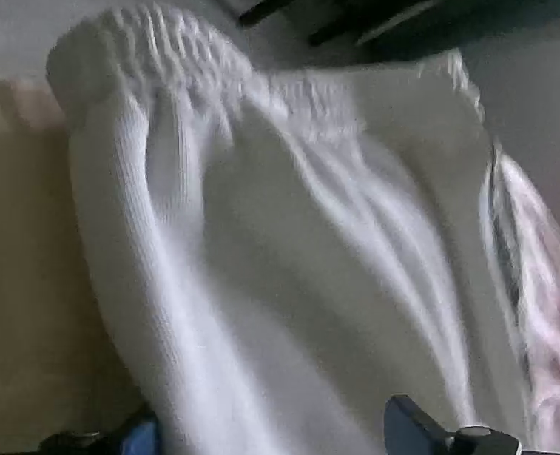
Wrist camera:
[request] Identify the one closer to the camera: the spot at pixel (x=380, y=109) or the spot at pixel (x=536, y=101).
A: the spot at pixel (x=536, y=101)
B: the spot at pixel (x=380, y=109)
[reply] B
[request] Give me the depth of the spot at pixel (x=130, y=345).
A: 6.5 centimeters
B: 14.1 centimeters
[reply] B
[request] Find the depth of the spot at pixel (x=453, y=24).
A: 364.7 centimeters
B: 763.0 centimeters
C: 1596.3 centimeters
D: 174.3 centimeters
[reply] D
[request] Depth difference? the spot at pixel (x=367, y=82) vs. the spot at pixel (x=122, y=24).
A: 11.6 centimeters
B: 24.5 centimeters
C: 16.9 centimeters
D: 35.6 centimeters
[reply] C
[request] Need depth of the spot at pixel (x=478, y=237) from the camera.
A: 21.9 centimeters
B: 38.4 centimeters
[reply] B
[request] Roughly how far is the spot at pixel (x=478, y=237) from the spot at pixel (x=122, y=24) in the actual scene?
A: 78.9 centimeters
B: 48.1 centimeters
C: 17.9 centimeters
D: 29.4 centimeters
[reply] D
